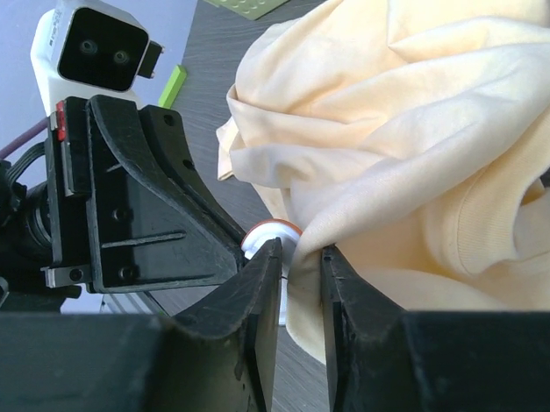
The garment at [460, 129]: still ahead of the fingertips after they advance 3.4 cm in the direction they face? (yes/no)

Yes

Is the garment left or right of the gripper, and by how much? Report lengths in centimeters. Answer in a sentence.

The off-center distance of the garment from the gripper centerline is 7 cm right.

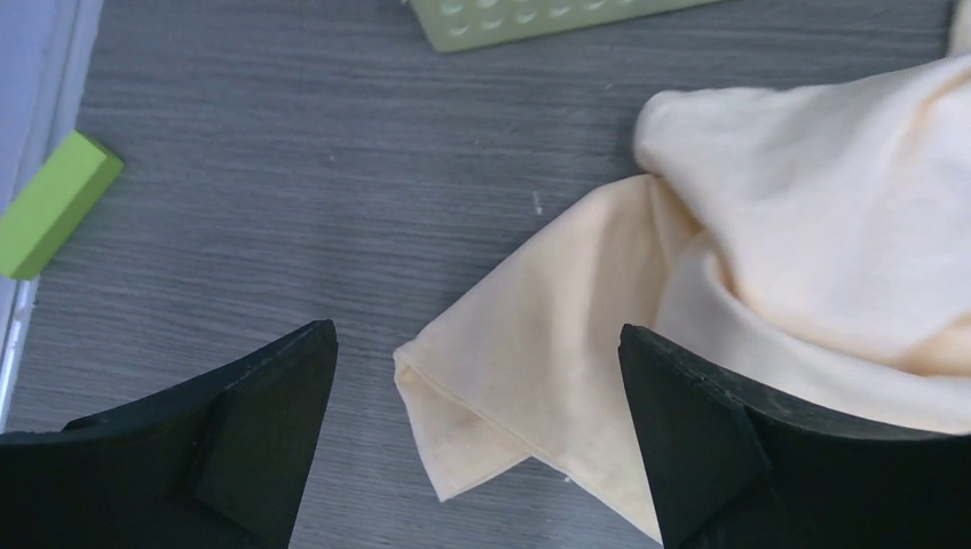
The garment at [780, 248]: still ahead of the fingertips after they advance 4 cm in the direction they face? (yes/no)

No

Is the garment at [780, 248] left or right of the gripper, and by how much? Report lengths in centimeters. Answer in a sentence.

The off-center distance of the garment at [780, 248] from the gripper centerline is 9 cm right.

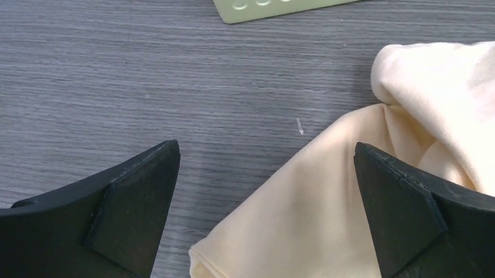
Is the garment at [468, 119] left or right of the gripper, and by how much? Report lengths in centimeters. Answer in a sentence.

The off-center distance of the garment at [468, 119] from the gripper centerline is 8 cm right.

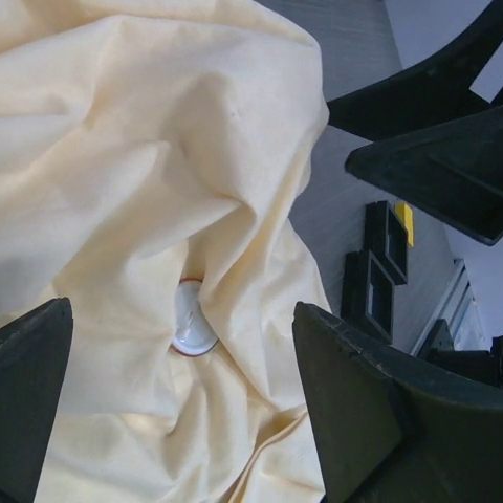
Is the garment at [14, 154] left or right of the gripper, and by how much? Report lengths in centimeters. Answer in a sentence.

The off-center distance of the garment from the gripper centerline is 6 cm left.

